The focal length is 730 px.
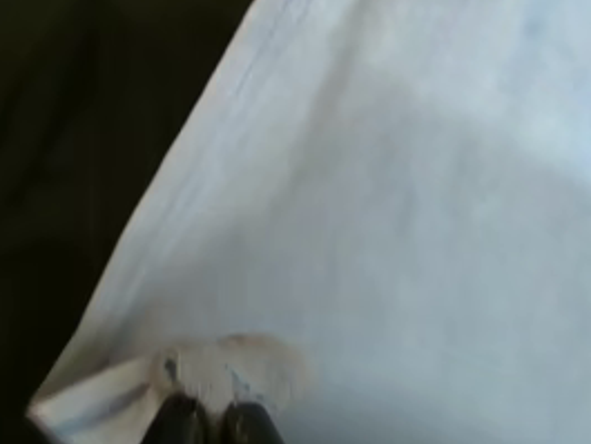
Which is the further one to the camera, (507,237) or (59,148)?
(507,237)

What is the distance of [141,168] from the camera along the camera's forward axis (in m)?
0.23

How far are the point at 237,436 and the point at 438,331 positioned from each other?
17.8 cm

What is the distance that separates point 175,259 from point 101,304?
0.03 metres

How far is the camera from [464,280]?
25.2 cm

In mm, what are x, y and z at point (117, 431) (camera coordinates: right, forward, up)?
(-59, 238, -69)

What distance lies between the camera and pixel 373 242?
0.809 ft

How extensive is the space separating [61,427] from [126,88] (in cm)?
11.4

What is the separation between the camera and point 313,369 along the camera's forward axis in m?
0.25

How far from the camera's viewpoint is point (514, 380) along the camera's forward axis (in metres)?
0.26

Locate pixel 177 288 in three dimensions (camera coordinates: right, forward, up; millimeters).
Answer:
(-40, 239, -22)

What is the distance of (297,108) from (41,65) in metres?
0.09

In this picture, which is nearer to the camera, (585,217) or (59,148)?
(59,148)

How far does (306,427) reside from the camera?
252 millimetres

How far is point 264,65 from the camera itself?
0.770 feet

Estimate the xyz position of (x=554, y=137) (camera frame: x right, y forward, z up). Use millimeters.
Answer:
(86, 252, 29)

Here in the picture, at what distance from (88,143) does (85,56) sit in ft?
0.09

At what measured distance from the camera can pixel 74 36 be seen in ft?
0.74

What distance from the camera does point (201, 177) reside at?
235mm

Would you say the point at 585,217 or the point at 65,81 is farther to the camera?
the point at 585,217

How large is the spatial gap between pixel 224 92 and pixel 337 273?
71mm
